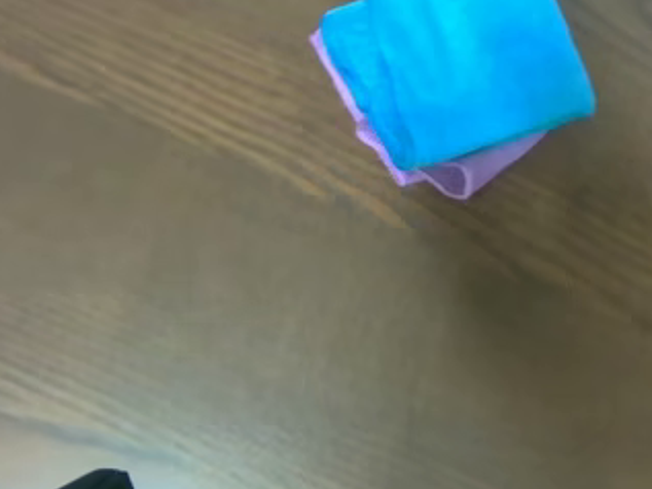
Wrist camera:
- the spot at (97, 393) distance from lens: 41.0 cm
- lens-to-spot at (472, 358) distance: 41.7 cm
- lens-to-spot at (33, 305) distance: 42.3 cm
